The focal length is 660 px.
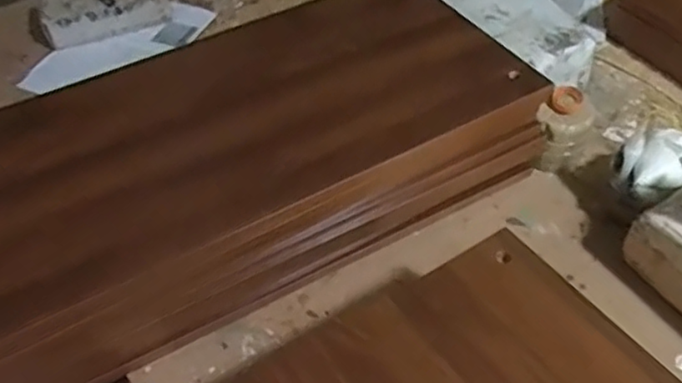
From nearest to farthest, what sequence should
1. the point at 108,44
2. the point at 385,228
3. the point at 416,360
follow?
the point at 416,360, the point at 385,228, the point at 108,44

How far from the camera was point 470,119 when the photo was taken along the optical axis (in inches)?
29.30

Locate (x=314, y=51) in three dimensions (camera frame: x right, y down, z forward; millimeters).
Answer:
(-32, -173, 825)

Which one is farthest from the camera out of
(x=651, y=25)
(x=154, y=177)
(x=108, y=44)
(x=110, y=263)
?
(x=108, y=44)

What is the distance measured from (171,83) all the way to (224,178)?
193 millimetres

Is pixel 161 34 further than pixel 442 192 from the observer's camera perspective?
Yes

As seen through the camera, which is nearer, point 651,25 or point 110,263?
point 110,263

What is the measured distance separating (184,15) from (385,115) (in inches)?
22.89

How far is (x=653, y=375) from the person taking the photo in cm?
55.6

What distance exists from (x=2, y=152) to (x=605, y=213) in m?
0.731

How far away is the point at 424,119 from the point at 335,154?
0.369 ft

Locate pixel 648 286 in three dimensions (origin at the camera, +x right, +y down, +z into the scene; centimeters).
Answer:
(37.1, 11.5, 77.3)

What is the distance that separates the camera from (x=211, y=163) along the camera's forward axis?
711 mm

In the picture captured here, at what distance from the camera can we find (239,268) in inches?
26.88

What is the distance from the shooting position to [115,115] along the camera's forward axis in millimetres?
797

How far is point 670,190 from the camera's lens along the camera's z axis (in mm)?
765

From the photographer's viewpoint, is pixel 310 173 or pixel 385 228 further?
pixel 385 228

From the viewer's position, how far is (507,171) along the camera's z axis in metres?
0.836

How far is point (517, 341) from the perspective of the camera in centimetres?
56.9

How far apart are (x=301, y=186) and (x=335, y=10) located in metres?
0.335

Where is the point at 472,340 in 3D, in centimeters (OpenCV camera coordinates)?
(11.6, 13.2, 56.8)

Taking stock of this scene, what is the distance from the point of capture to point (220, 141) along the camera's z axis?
0.731 meters

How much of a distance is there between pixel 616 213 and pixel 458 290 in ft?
1.116
